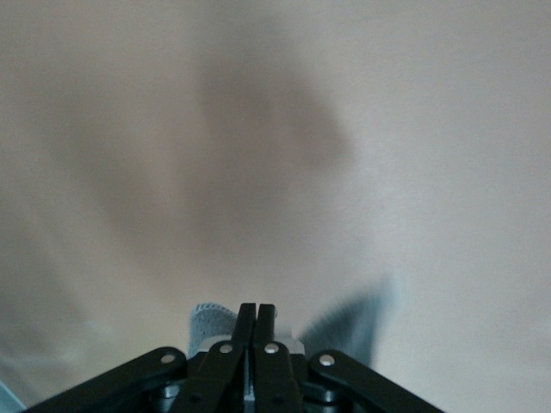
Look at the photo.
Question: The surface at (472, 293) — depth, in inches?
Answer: 17.5 in

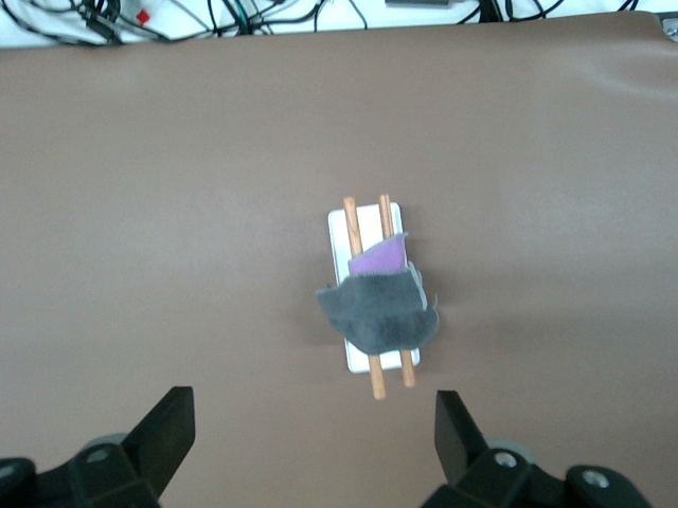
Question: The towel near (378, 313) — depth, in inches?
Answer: 18.7 in

